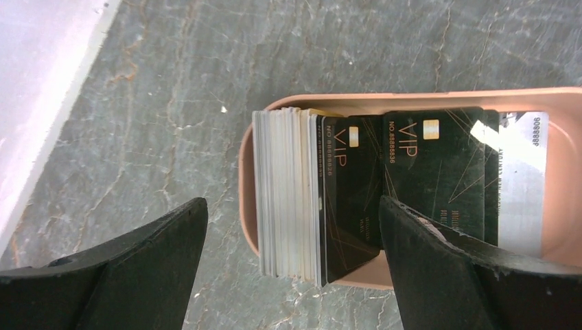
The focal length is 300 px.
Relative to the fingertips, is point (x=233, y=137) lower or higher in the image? higher
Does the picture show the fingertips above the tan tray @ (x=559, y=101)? no
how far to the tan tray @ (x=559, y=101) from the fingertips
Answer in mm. 135 mm
